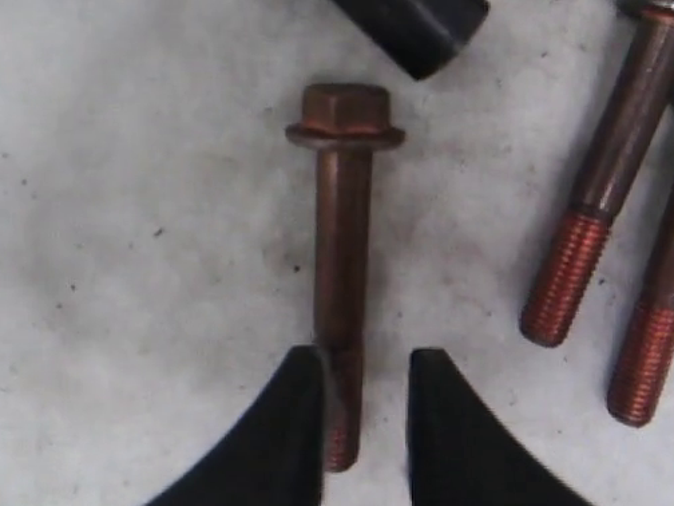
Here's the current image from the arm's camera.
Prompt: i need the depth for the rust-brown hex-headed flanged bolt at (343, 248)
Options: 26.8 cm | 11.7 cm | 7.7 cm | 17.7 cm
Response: 11.7 cm

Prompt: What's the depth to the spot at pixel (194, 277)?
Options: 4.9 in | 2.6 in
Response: 4.9 in

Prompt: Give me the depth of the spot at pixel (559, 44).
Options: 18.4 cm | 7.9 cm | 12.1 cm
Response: 12.1 cm

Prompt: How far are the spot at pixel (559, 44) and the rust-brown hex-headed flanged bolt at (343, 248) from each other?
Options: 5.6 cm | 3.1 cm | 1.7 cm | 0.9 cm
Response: 5.6 cm

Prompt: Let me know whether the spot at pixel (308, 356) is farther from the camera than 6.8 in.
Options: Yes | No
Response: No

